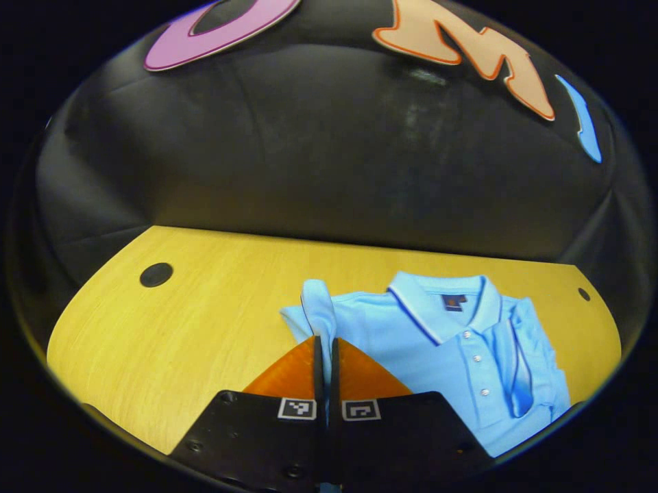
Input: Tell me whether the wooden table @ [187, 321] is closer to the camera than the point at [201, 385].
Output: no
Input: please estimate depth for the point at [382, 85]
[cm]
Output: 17.2 centimetres
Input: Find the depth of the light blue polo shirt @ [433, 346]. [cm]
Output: 17.7 centimetres
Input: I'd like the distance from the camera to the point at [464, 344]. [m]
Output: 0.174 metres
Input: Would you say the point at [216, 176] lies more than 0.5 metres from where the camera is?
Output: no
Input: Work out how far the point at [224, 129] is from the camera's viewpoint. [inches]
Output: 8.5 inches
